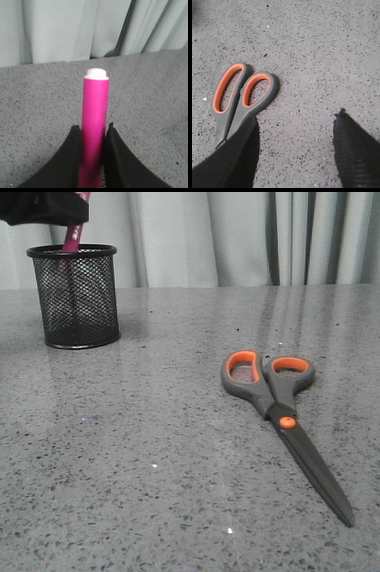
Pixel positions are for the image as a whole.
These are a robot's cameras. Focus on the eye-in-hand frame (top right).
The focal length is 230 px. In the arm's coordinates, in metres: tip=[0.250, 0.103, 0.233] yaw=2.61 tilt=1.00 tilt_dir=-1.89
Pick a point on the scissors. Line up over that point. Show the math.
Scissors: at (241, 97)
Going straight down, the gripper lands at: (342, 173)
Error right in the image ≈ -0.104 m
Error up in the image ≈ 0.090 m
Image right, in the arm's axes = (cos(yaw), sin(yaw)) = (cos(2.61), sin(2.61)) = (-0.862, 0.507)
Image up, in the arm's axes = (-sin(yaw), cos(yaw)) = (-0.507, -0.862)
Move = error right * image right + error up * image up = -0.104 * (-0.862, 0.507) + 0.090 * (-0.507, -0.862) = (0.044, -0.130) m
New position = tip + move = (0.250, 0.103) + (0.044, -0.130) = (0.294, -0.027) m
Distance to move = sqrt(0.044^2 + (-0.130)^2) = 0.137 m
Lined up to begin with (within 0.02 m)? 0.137 >= 0.02, so no
